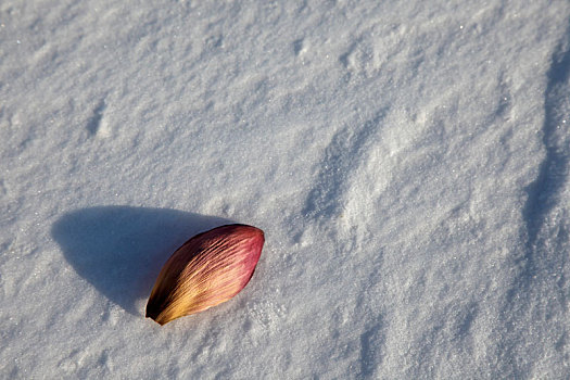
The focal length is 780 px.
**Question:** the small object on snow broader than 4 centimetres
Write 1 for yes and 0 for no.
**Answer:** 0

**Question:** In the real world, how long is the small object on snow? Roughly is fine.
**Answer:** Approximately 6 centimetres.

